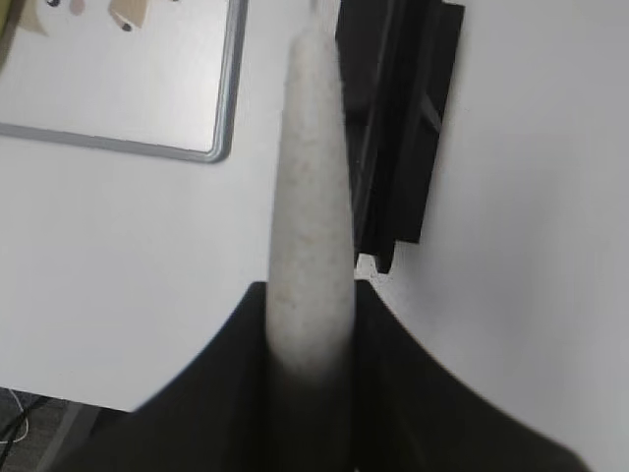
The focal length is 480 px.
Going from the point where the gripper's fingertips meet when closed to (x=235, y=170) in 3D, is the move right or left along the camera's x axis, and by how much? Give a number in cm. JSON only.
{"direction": "left", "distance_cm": 5.5}

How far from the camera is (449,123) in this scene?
1.052ft

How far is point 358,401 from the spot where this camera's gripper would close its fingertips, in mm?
29

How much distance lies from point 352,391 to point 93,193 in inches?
11.84

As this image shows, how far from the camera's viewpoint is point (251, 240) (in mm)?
340

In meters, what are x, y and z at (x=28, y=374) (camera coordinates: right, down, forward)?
(-0.216, 0.117, 0.364)

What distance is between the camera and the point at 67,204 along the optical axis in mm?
345

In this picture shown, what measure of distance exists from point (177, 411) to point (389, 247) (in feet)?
0.51

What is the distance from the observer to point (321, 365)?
9.0cm

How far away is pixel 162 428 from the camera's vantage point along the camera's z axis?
6.4 cm

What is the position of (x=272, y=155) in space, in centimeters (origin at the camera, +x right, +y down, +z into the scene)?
(-3.0, -4.3, 33.2)

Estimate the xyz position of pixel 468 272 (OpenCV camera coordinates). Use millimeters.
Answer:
(104, 38, 331)

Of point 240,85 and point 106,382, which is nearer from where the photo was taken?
point 240,85

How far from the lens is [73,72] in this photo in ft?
1.08

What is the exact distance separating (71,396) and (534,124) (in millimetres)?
382

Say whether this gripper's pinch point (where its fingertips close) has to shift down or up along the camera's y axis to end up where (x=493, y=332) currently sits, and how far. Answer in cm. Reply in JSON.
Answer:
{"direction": "down", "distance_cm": 5.4}

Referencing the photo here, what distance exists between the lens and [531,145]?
1.045ft

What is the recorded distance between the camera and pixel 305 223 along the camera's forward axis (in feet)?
0.31

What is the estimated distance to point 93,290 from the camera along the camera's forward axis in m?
0.35

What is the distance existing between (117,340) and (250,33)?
9.36 inches

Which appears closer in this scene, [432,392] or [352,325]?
[432,392]

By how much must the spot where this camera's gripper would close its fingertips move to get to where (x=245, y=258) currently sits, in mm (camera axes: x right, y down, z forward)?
(-49, 3, 220)

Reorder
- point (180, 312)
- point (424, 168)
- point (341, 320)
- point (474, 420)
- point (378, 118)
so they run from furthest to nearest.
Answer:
point (180, 312), point (424, 168), point (378, 118), point (341, 320), point (474, 420)

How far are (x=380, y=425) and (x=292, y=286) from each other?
0.100 ft

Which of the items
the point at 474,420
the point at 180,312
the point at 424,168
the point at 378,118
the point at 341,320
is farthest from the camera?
the point at 180,312

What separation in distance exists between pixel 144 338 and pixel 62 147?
14.8 cm

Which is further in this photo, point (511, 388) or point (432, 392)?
point (511, 388)
